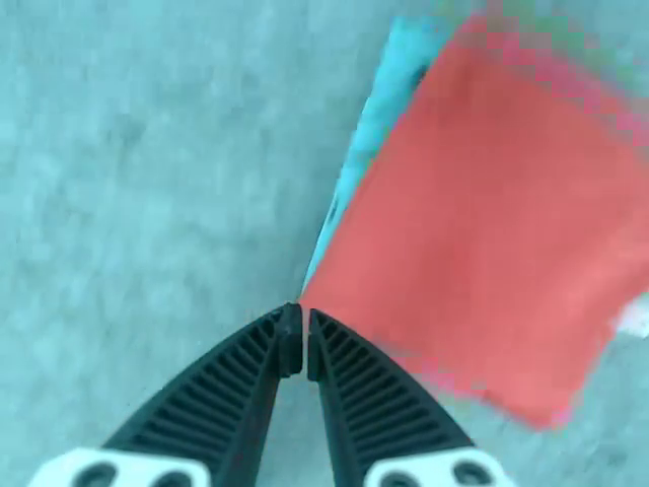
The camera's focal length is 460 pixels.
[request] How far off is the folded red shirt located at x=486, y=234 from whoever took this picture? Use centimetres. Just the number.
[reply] 23.1
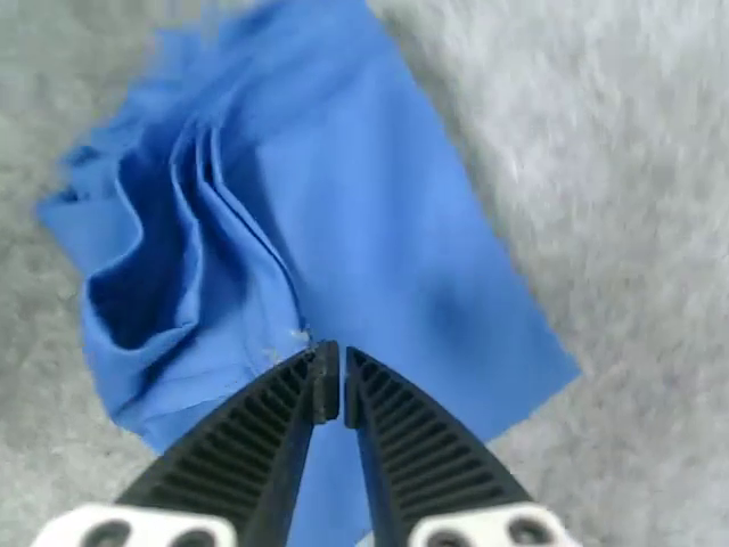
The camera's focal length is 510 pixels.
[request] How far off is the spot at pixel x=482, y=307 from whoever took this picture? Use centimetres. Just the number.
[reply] 20.3
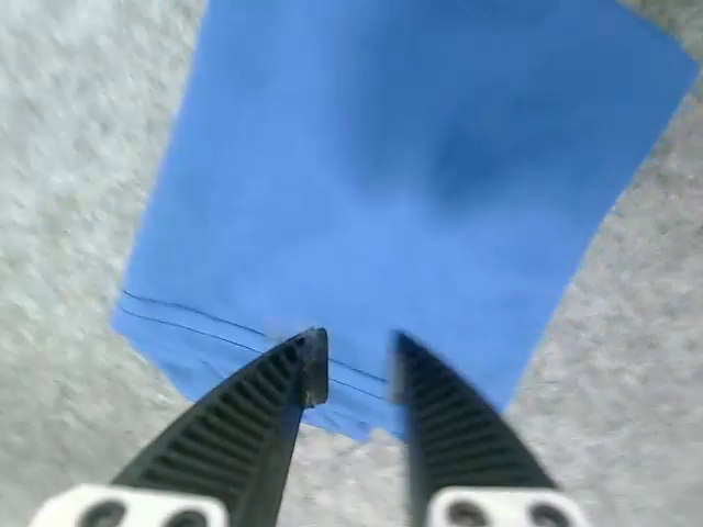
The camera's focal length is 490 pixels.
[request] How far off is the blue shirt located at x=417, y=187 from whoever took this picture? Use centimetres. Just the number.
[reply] 18.1
